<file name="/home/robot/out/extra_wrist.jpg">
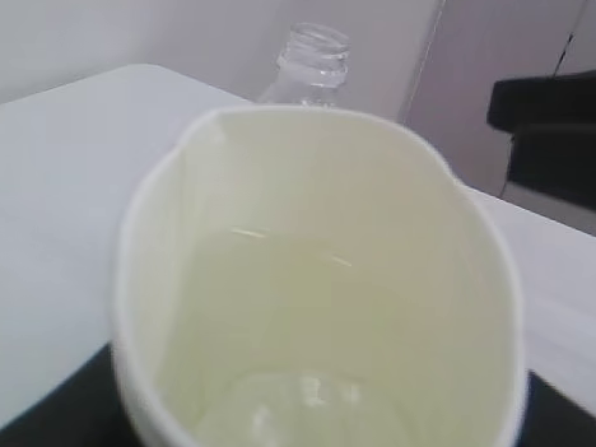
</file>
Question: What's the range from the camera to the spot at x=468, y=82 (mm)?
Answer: 1763

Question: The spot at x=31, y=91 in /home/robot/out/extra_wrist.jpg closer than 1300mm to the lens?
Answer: Yes

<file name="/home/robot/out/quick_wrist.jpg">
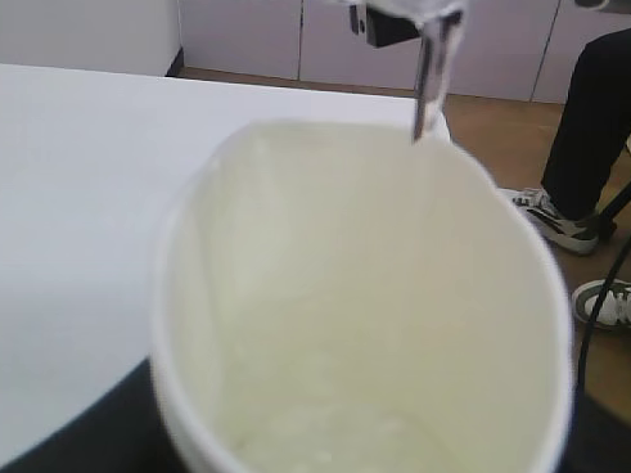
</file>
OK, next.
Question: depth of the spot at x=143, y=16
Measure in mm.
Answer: 1465

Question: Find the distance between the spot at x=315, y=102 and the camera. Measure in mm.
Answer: 489

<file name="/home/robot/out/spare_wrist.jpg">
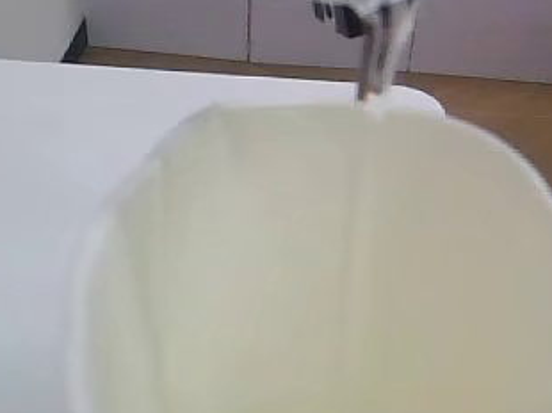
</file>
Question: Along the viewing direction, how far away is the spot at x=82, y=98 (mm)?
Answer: 481

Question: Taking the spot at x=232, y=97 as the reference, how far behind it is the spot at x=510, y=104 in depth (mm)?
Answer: 1481

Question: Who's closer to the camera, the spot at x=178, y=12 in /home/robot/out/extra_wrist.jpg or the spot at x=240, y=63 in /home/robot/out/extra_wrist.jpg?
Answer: spot at x=178, y=12 in /home/robot/out/extra_wrist.jpg

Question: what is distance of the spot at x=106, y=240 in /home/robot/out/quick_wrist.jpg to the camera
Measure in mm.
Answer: 347

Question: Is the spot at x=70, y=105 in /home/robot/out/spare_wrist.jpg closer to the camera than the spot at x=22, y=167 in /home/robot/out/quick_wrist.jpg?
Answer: No

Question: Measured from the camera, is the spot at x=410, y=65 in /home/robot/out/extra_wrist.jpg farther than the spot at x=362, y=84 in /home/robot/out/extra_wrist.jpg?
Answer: Yes

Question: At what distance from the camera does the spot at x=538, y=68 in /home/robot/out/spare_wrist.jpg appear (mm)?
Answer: 2028

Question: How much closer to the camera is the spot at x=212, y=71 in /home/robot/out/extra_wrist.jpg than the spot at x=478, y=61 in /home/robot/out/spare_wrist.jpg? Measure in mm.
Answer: 1226

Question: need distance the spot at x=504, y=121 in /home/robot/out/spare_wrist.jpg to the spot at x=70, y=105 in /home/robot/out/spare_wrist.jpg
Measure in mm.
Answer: 1557

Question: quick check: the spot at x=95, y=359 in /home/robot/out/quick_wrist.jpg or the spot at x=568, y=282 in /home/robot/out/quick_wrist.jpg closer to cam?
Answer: spot at x=95, y=359 in /home/robot/out/quick_wrist.jpg

